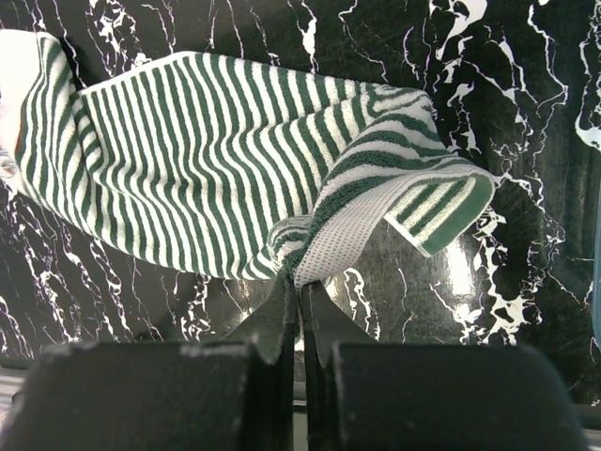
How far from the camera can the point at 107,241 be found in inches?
17.51

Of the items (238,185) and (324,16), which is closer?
(324,16)

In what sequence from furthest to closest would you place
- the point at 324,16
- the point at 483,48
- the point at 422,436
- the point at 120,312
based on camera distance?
the point at 120,312, the point at 324,16, the point at 483,48, the point at 422,436

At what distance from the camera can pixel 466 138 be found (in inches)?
11.73

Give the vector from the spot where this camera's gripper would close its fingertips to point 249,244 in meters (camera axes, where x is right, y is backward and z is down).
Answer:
(-0.056, -0.240, -0.003)

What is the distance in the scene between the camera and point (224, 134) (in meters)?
0.369

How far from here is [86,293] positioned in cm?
52.5

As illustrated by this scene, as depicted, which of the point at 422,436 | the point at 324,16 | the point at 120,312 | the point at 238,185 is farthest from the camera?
the point at 120,312

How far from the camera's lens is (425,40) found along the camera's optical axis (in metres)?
0.289

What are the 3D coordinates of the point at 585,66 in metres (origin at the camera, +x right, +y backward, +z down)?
(0.200, -0.258, -0.116)

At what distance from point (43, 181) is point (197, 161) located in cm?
22.2

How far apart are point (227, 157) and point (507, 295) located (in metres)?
0.291

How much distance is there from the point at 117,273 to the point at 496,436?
21.00 inches

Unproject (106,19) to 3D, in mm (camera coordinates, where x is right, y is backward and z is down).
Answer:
(-211, -387, -224)

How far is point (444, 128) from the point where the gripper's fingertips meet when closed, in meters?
0.218

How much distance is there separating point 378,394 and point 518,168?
31.3 cm

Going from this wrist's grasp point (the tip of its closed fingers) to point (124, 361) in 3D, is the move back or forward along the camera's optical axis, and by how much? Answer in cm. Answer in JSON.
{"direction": "back", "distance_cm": 11.6}

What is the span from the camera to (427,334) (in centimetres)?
35.8

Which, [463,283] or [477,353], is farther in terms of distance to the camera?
[463,283]

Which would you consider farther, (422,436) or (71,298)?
(71,298)

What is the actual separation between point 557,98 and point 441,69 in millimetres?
86

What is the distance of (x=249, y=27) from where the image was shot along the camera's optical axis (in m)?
0.336

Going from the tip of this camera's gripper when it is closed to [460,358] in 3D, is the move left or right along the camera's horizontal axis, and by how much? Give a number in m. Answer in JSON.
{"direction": "right", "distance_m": 0.016}

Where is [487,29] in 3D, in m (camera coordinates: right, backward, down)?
(0.137, -0.272, -0.150)

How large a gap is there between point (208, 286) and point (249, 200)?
5.09 inches

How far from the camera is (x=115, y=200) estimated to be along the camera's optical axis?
435 millimetres

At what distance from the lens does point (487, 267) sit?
1.049 feet
